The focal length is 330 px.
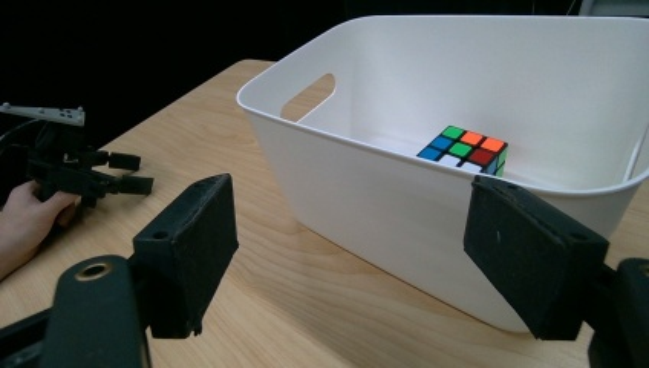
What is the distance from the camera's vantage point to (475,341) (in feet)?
0.76

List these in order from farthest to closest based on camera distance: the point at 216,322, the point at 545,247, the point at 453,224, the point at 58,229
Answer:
the point at 58,229, the point at 216,322, the point at 453,224, the point at 545,247

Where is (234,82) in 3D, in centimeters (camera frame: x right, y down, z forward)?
(-18.4, -21.1, 69.0)

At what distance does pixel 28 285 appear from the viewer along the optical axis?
379mm

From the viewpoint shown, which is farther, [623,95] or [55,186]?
[55,186]

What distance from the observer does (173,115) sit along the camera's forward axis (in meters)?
0.64

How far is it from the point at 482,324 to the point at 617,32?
21.9 cm

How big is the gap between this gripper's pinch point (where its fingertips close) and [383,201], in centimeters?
9.7

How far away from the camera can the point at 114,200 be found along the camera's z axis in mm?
469

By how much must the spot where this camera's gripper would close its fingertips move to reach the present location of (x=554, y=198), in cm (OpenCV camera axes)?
(8.1, -0.1, 1.6)

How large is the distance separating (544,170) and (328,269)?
218mm

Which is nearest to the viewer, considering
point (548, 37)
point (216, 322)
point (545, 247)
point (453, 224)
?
point (545, 247)

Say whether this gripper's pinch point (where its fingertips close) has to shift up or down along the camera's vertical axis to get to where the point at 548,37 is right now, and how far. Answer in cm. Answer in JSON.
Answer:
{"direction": "up", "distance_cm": 11.7}

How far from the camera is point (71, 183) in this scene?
390 mm

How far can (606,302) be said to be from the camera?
6.3cm

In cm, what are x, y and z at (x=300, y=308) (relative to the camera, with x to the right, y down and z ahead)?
(-1.9, 10.5, 28.0)

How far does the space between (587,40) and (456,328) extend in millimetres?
227

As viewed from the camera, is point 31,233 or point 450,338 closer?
point 450,338

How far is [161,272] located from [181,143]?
52.8 centimetres

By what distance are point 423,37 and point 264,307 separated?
0.29 meters

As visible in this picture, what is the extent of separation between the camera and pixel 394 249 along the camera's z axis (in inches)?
9.40

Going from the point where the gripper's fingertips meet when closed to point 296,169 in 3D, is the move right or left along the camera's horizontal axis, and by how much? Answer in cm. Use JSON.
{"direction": "left", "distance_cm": 3.0}

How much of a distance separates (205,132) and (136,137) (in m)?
0.15

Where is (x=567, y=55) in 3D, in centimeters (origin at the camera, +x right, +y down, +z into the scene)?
(18.3, -9.6, 24.8)

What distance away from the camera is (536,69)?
0.27 m

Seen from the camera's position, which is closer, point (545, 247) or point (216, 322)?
point (545, 247)

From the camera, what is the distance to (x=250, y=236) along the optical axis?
1.167 feet
